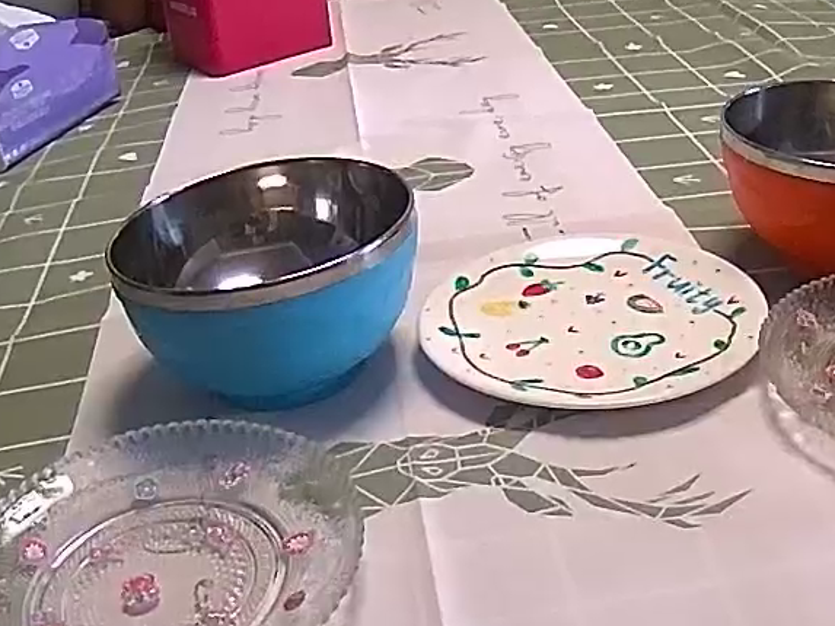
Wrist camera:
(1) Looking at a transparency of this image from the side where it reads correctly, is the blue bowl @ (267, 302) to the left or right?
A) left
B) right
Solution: A
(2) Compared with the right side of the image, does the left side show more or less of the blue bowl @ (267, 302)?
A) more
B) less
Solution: A
